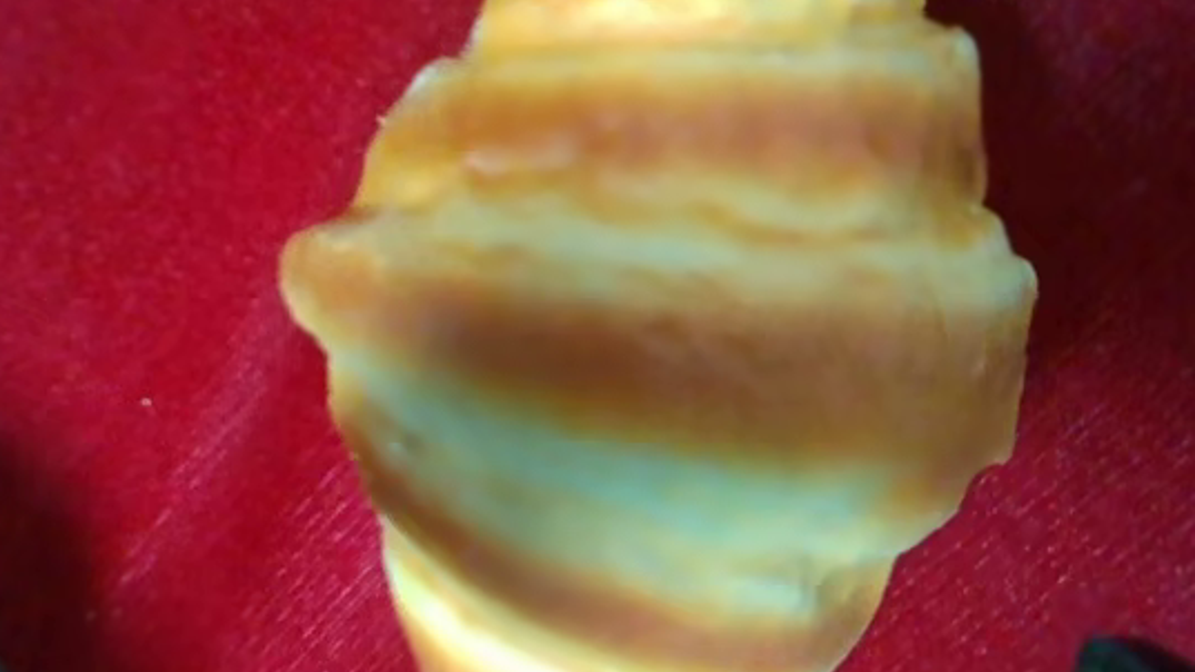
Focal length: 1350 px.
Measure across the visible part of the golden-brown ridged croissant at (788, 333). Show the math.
Real size: about 7.6 cm
Opposite edges: (362, 467), (1023, 260)
Size in pixels = sqrt((1023 - 362)^2 + (467 - 260)^2) = 693 px
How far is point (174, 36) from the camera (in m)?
0.174
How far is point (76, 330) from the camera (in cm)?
18.7
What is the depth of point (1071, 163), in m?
0.172
